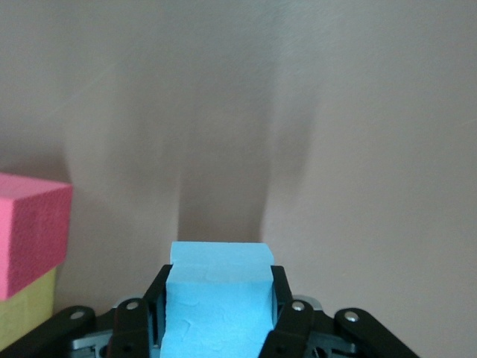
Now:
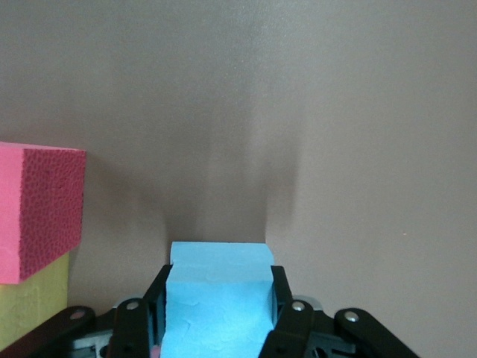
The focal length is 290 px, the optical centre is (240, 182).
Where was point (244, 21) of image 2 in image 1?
[208, 85]
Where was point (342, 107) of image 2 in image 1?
[290, 162]
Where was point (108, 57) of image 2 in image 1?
[92, 111]
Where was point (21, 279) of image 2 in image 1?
[9, 296]
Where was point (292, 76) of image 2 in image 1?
[247, 133]
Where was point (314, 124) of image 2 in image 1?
[265, 176]
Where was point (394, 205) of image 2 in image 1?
[333, 249]
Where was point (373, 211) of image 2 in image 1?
[313, 252]
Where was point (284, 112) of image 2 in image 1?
[238, 164]
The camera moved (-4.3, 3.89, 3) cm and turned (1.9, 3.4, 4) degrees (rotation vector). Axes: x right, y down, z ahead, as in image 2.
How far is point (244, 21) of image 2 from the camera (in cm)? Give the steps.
Match in image 1: (208, 85)
Lens distortion: small
Corrected for the turn = (208, 85) rotated by (-1.9, -3.4, -4) degrees = (185, 98)
Shift in y = 98 - 21 = 77 px
Pixels from centre = 98 - 182 = -84 px
Depth = (focal length * move down - pixels from centre * move ahead) / shift = (290 * 3.89 - (-84) * 3) / 77 = (1128.1 - (-252)) / 77 = 1380.1 / 77 = 17.9 cm
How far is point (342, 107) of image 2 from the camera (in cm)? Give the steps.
Match in image 1: (290, 162)
Lens distortion: small
Corrected for the turn = (290, 162) rotated by (-1.9, -3.4, -4) degrees = (271, 169)
Shift in x = 271 - 342 = -71 px
Pixels from centre = 271 - 240 = 31 px
Depth = (focal length * move right - pixels from centre * move ahead) / shift = (290 * (-4.3) - 31 * 3) / (-71) = (-1247 - 93) / (-71) = -1340 / (-71) = 18.9 cm
